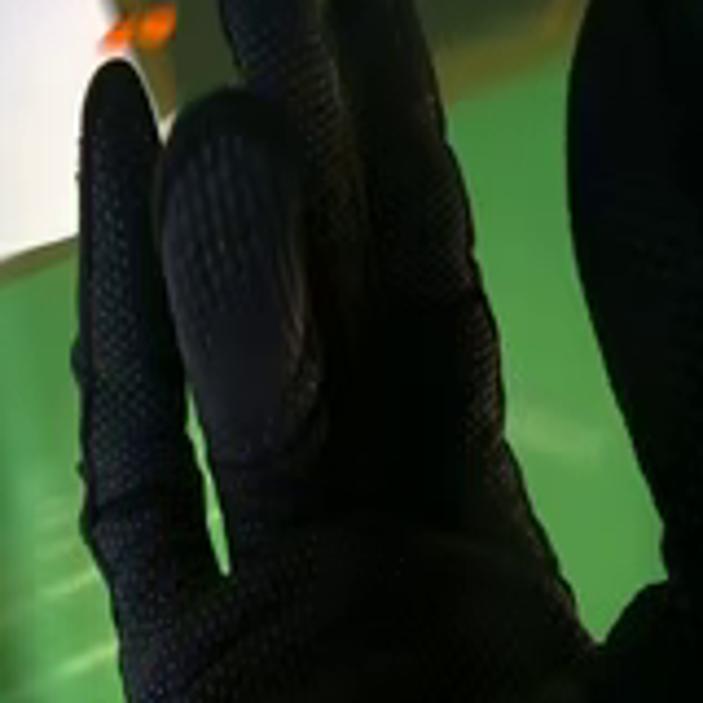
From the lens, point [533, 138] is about 87.7 centimeters away.
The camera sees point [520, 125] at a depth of 86.8 centimeters.
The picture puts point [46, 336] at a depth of 73.1 centimeters.
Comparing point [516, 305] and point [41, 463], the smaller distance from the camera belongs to point [41, 463].
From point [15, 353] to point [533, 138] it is 86.3 centimeters.
